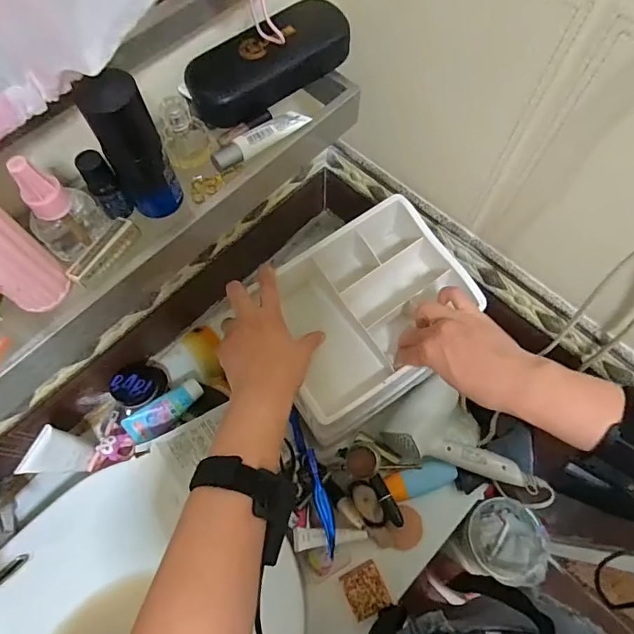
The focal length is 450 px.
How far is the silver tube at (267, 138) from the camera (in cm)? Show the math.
Edge pixels: (214, 166), (303, 114)
Physical size ≈ 9.2 cm
Size in the image = √((303 − 214)² + (166 − 114)²) = 103 px
Depth = focal length × physical size / size in the image = 450 × 9.2 / 103 = 40.2 cm
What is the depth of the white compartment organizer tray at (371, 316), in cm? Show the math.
Edge pixels: (296, 403), (468, 274)
Physical size ≈ 25.2 cm
Size in the image = √((468 − 296)² + (403 − 274)²) = 215 px
Depth = focal length × physical size / size in the image = 450 × 25.2 / 215 = 52.7 cm
